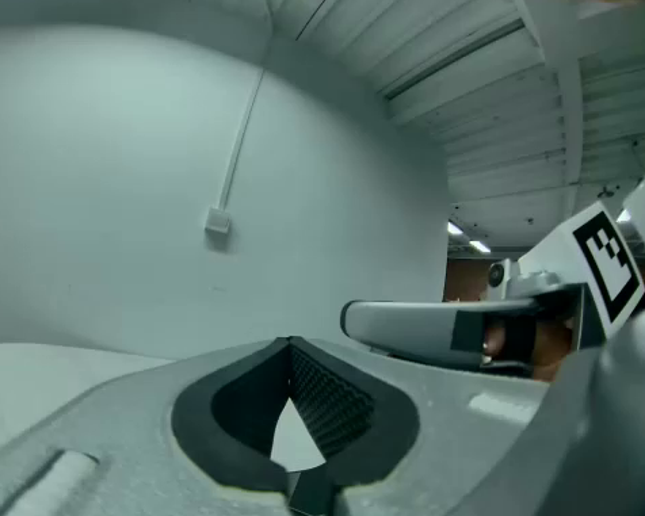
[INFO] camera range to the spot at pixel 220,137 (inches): 28.5
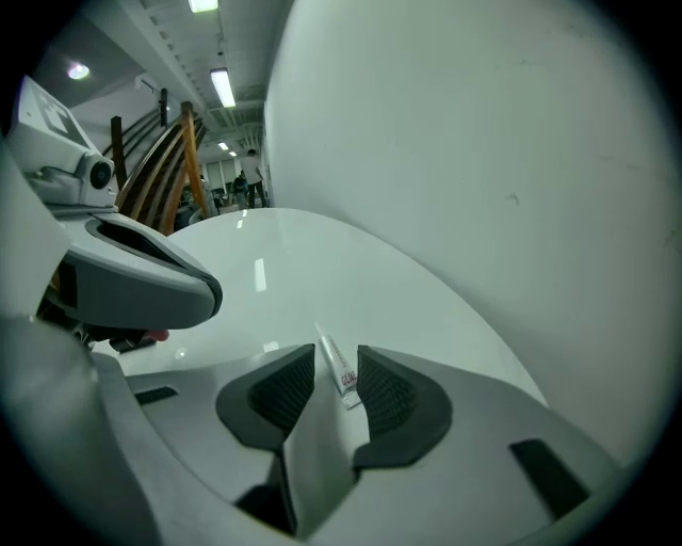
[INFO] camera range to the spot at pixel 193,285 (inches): 2.4
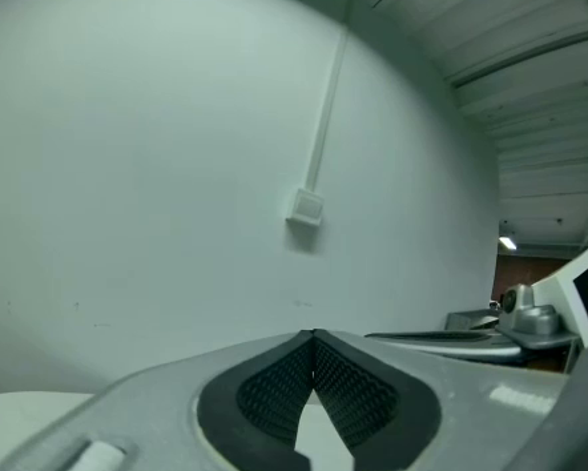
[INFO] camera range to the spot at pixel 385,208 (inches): 27.7
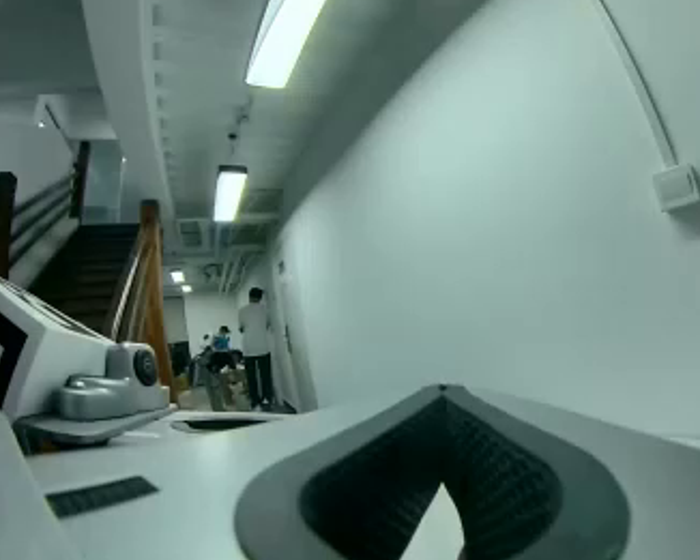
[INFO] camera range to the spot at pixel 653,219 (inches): 20.0
